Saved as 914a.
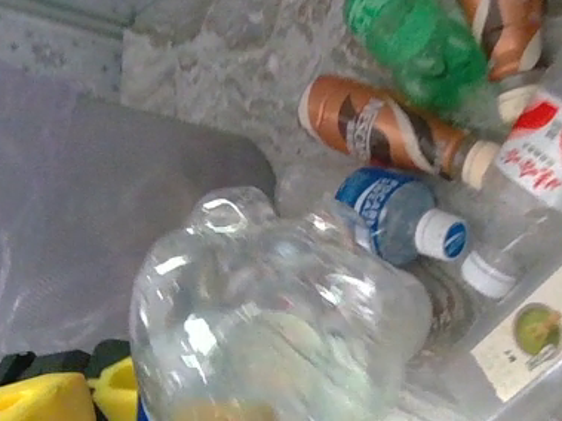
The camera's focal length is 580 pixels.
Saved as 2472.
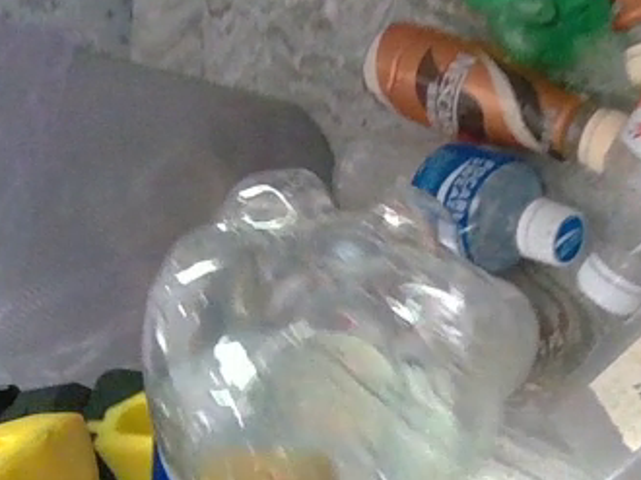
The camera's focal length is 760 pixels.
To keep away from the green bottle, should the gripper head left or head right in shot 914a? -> left
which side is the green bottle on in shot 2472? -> right
